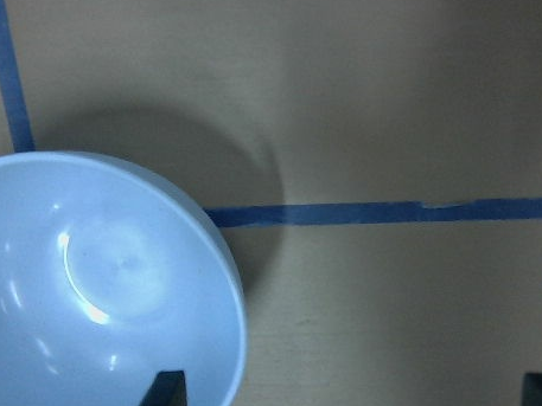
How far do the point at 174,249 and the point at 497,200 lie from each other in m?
0.145

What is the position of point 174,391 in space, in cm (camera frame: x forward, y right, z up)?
(13.6, -2.3, -4.6)

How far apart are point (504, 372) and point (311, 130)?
15.0cm

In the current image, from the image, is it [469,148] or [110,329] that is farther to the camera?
[110,329]

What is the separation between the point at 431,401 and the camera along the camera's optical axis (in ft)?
0.891

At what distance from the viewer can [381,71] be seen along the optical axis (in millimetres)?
225

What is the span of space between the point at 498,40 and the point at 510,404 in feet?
0.571

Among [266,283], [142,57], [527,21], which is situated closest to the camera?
[527,21]

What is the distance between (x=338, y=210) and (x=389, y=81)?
6.0 cm

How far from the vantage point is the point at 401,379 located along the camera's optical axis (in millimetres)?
270

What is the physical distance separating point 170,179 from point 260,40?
74 millimetres

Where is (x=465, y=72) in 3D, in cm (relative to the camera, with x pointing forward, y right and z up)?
(22.1, 7.9, 5.3)

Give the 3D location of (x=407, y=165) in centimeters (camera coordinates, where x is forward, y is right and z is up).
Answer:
(23.6, 5.9, 1.6)

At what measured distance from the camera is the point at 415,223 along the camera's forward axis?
24.4 cm

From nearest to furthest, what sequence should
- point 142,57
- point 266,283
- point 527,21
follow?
point 527,21 → point 142,57 → point 266,283

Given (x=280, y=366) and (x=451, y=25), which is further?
(x=280, y=366)

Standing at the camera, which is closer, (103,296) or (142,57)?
(142,57)

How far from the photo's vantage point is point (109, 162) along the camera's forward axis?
7.94 inches

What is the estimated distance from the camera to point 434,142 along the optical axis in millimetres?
232

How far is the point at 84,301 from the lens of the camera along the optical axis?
26.9 cm

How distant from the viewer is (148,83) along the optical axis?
23.9 centimetres

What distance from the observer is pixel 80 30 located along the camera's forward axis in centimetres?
23.5

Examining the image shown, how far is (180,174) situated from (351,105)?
0.270ft
